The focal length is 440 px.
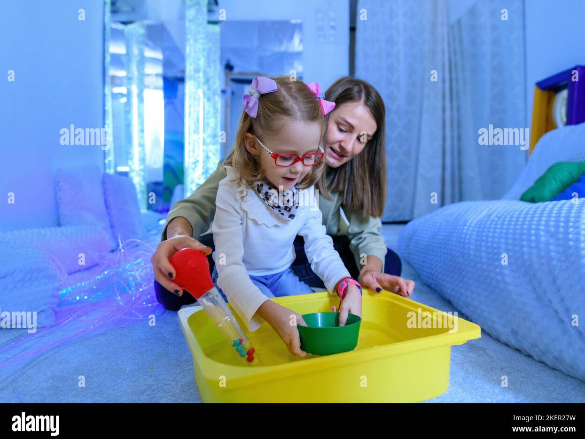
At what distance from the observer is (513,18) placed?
2.50 meters

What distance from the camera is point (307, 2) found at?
3500 millimetres

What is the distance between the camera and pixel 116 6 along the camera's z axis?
10.1 feet

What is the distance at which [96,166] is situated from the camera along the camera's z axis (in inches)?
85.6

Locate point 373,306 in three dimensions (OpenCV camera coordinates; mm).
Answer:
(191, 204, 1023)

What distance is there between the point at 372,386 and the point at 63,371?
24.8 inches

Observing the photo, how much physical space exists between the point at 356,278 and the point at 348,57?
273 centimetres

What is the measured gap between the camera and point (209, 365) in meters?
0.60

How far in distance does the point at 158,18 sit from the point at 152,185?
1.25m

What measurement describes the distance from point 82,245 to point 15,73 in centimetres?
65

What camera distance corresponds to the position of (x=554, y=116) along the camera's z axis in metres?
2.13

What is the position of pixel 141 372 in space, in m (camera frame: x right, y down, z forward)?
(-0.31, 0.31, 0.88)

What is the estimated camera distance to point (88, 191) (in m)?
1.97

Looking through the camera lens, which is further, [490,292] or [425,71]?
[425,71]

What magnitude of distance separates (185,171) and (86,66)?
1.14m

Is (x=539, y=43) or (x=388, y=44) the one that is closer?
(x=539, y=43)

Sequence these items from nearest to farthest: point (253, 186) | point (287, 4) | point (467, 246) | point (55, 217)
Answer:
point (253, 186)
point (467, 246)
point (55, 217)
point (287, 4)

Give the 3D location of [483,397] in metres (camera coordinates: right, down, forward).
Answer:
(0.34, 0.31, 0.77)

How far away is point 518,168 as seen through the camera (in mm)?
2564

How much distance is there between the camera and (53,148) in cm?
183

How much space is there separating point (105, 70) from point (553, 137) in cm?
231
